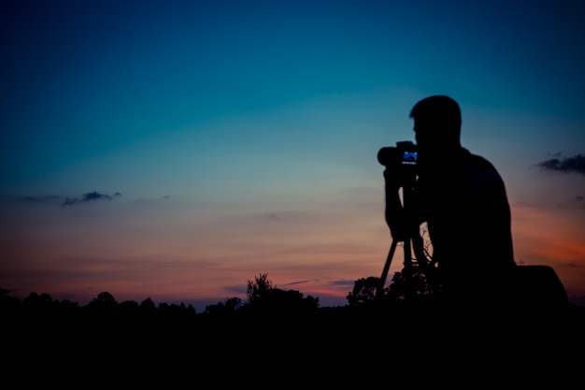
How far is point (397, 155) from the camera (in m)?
2.904
